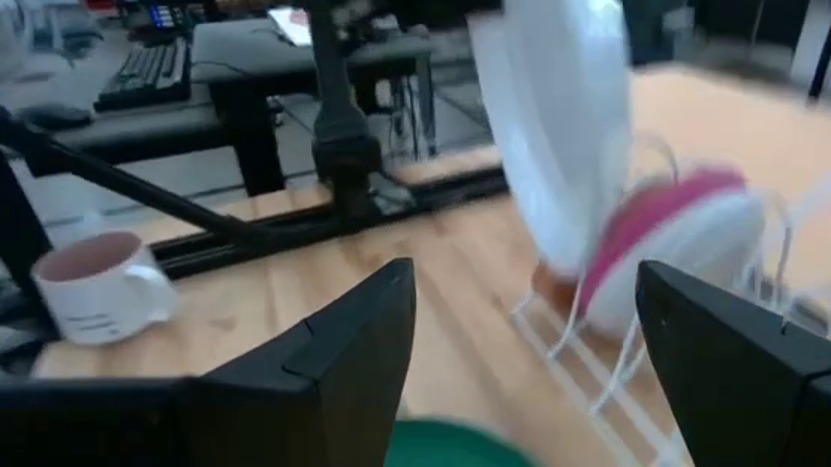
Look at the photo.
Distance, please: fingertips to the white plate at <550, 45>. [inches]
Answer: 8.2 inches, roughly.
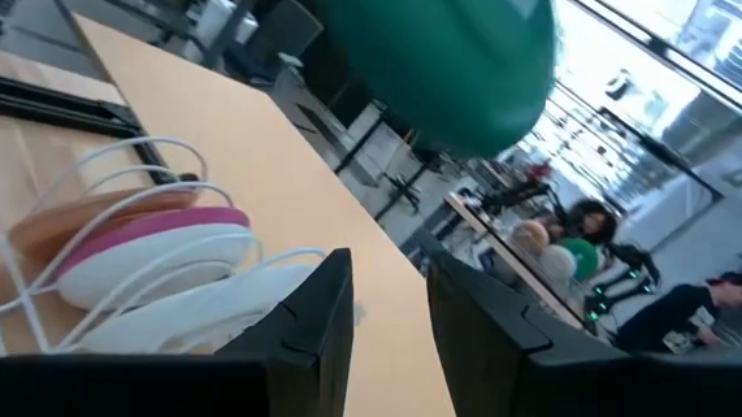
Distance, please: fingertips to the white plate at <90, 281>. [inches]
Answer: 14.6 inches, roughly.
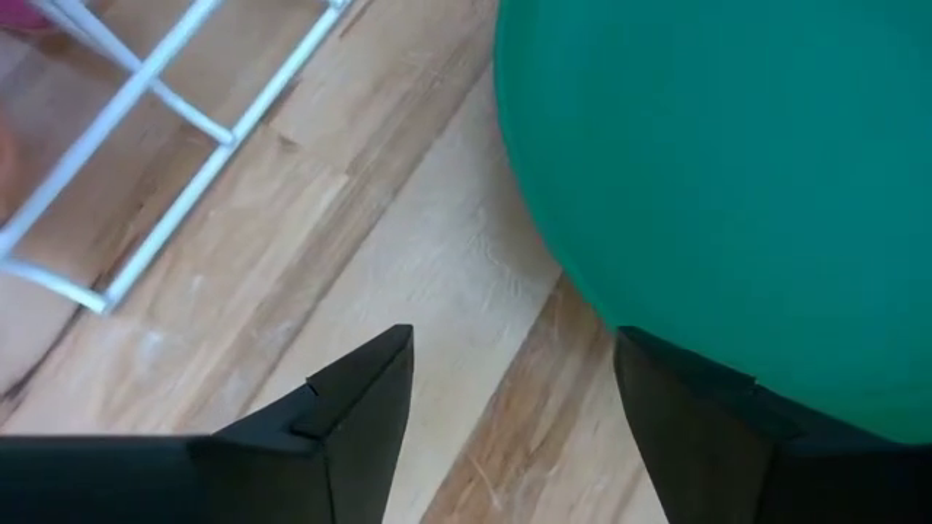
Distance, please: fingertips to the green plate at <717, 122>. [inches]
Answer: 5.6 inches, roughly.
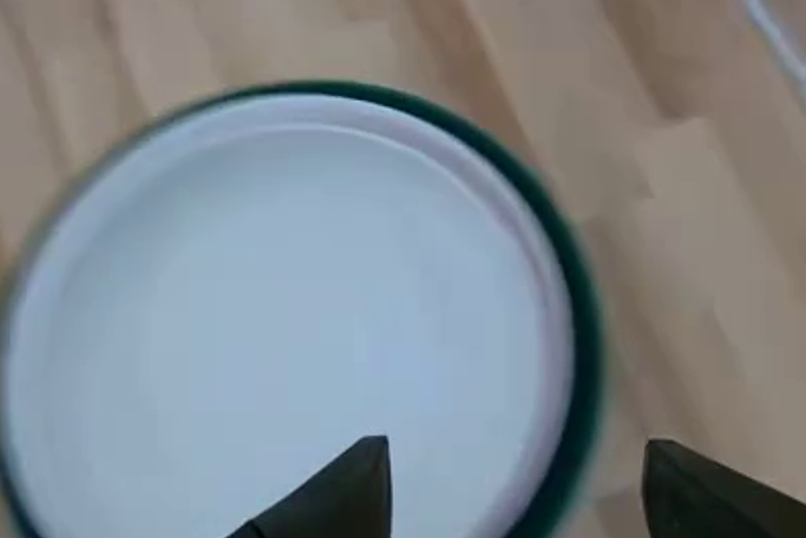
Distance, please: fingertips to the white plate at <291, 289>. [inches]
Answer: 7.9 inches, roughly.
